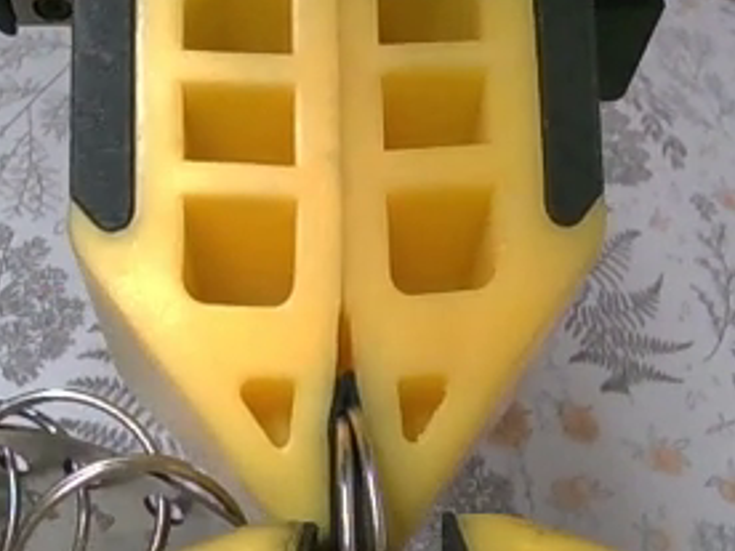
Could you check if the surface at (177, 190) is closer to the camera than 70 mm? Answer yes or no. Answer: no
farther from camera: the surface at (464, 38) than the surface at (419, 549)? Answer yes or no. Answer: no
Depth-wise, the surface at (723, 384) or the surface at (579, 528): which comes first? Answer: surface at (579, 528)
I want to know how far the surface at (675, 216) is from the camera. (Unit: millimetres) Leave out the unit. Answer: 588
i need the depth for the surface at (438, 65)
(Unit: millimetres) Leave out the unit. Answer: 105
